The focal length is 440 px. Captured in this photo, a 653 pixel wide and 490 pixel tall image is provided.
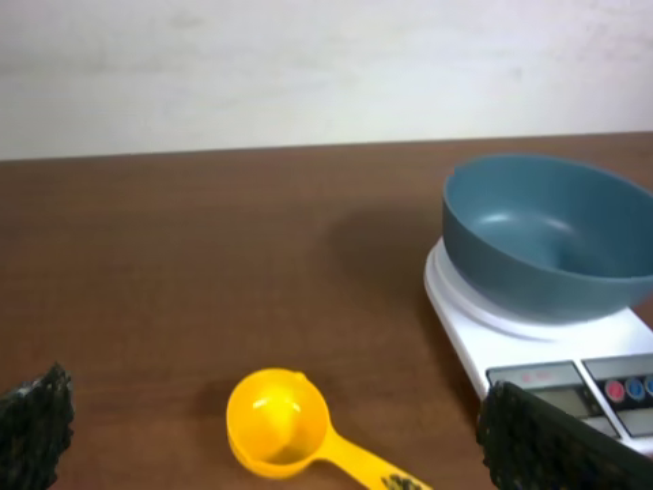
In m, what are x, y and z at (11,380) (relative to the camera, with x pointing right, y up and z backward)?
(-0.238, -0.103, -0.310)

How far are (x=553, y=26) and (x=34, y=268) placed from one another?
70.0 centimetres

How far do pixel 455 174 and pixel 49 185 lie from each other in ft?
1.597

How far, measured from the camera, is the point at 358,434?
11.86 inches

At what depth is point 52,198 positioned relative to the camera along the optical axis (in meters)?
0.510

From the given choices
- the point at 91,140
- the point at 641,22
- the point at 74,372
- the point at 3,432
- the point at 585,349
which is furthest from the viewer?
the point at 641,22

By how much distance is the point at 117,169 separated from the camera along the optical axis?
574 mm

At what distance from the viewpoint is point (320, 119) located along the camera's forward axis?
0.635 metres

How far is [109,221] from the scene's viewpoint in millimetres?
479

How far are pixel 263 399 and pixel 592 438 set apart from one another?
0.245 metres

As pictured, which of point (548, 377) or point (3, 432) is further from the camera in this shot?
point (548, 377)

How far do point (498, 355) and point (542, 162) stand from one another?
186 mm

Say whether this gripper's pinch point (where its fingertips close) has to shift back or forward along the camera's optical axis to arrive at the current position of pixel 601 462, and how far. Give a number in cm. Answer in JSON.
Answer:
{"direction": "back", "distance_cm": 2.6}

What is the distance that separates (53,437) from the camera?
8.3 cm

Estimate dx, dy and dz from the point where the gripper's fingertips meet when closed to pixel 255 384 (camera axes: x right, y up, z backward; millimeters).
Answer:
(-37, -58, -192)

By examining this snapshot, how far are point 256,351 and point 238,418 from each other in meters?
0.077

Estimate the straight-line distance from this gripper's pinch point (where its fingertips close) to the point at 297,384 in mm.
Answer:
208

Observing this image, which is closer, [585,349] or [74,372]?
[74,372]

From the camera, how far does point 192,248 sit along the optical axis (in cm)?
45.0

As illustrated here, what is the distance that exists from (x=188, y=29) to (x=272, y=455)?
1.626ft

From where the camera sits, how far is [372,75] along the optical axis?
0.611 m

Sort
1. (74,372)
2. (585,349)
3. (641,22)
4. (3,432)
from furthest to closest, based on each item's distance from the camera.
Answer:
(641,22)
(585,349)
(74,372)
(3,432)

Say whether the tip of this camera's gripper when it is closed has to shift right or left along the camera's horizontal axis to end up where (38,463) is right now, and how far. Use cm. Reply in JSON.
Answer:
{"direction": "left", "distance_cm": 4.4}

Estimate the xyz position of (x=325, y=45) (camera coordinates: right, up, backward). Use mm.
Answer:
(-2, 260, -576)

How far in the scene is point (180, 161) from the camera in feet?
1.968

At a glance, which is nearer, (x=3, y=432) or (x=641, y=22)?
(x=3, y=432)

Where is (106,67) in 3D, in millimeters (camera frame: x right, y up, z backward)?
(-282, 228, -539)
